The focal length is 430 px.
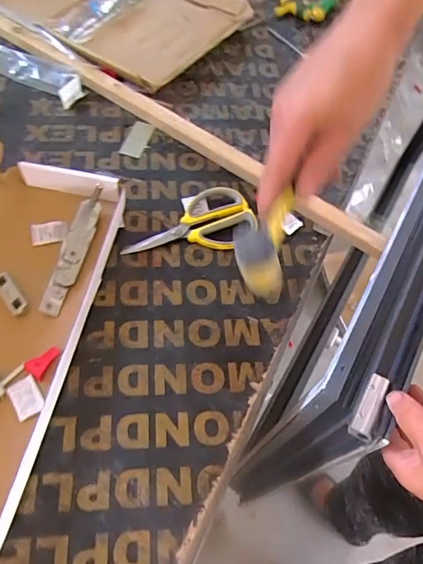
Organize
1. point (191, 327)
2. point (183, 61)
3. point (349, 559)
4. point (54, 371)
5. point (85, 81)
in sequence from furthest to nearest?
point (349, 559) → point (183, 61) → point (85, 81) → point (191, 327) → point (54, 371)

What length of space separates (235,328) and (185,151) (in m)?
0.282

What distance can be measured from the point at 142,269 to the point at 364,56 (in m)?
0.305

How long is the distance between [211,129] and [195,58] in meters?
0.172

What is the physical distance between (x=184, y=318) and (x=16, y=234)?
22.3 centimetres

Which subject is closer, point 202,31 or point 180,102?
point 180,102

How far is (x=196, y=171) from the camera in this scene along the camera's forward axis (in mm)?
615

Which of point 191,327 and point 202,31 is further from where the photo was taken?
point 202,31

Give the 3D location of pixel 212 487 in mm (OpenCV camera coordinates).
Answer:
(1, 192, 381)

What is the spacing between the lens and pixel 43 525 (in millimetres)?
348

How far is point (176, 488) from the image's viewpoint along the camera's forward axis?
1.235ft

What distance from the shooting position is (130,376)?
43.6 centimetres

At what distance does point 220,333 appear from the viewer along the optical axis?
18.48 inches

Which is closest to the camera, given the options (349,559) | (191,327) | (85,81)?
(191,327)

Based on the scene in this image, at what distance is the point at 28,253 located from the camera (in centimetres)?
50.9

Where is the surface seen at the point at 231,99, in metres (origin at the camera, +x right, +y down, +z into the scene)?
(0.030, -0.278, 0.710)

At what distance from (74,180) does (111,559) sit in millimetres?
420

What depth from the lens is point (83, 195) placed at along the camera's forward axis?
56.0 centimetres

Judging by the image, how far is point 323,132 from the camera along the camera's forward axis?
32.8 centimetres

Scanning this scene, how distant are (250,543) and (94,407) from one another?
86.4 cm

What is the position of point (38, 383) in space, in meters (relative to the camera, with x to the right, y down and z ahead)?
(-0.170, 0.100, 0.412)

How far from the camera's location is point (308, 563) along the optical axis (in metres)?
1.025

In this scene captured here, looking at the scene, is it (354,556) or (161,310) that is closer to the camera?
(161,310)
